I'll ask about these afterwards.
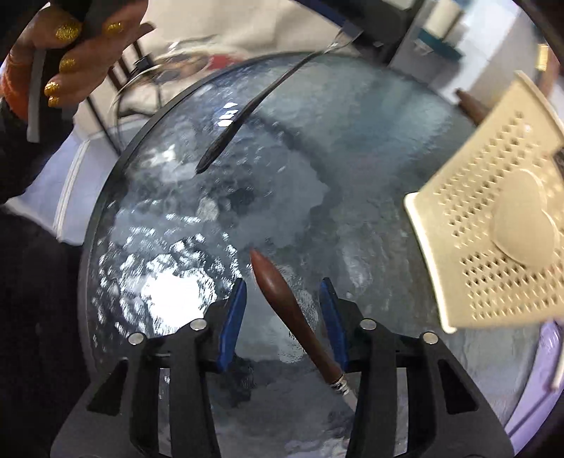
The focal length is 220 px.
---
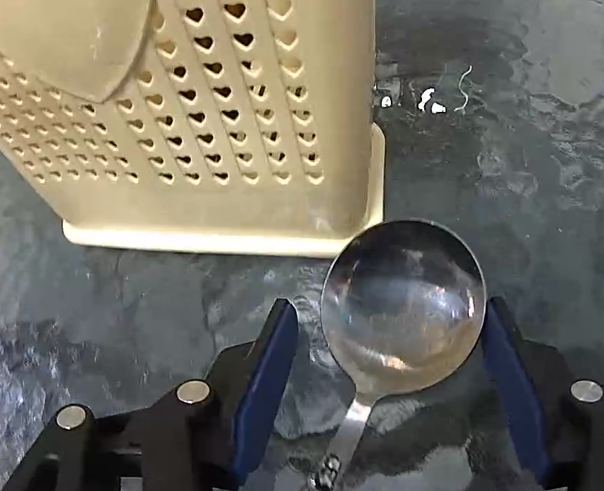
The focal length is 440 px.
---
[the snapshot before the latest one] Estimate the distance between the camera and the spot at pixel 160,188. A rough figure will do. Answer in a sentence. The depth at the spot at pixel 160,188 is 148 mm.
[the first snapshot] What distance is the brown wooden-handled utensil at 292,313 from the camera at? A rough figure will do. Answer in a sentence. The camera is separated from the brown wooden-handled utensil at 292,313 by 104 mm.
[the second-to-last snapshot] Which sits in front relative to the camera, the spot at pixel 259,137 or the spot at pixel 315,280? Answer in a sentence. Comparing the spot at pixel 259,137 and the spot at pixel 315,280, the smaller distance from the camera belongs to the spot at pixel 315,280.
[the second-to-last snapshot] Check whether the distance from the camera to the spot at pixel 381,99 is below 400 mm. Yep
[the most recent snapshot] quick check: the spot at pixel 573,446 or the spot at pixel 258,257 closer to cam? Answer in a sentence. Between the spot at pixel 573,446 and the spot at pixel 258,257, the one more in the foreground is the spot at pixel 573,446.
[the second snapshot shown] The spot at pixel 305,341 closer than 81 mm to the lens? Nope
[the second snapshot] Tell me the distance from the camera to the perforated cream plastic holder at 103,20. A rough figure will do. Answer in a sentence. In camera coordinates, the perforated cream plastic holder at 103,20 has a depth of 74 mm.
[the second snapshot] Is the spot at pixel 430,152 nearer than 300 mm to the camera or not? Yep
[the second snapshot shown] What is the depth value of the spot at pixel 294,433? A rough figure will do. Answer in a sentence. Seen from the camera, the spot at pixel 294,433 lies at a depth of 117 mm.
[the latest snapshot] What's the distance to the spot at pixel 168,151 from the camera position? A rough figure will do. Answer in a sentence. The distance from the camera to the spot at pixel 168,151 is 110 mm.
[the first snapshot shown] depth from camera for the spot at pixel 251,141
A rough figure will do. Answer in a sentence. The image puts the spot at pixel 251,141 at a depth of 177 mm.
